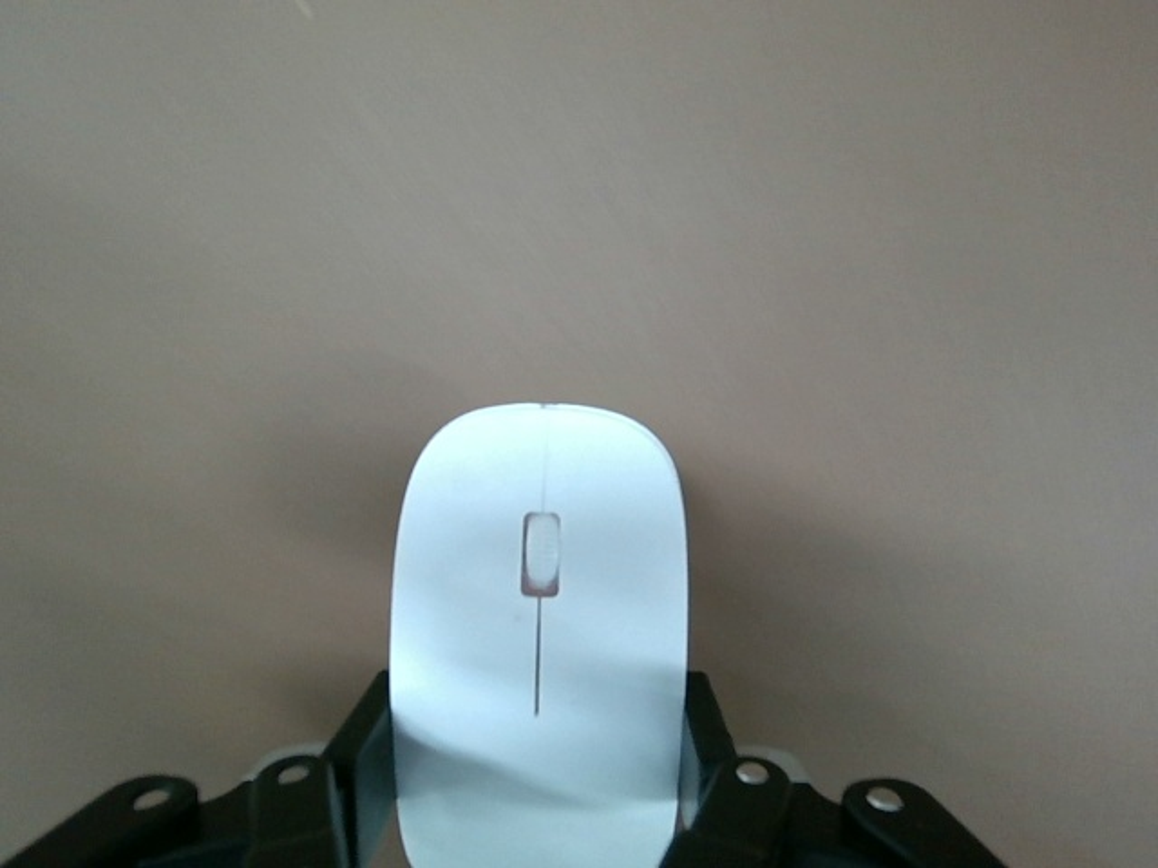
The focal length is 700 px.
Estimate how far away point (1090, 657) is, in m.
0.205
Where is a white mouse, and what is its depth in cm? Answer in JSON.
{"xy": [540, 604], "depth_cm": 13.5}
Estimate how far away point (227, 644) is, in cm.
20.6
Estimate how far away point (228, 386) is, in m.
0.198
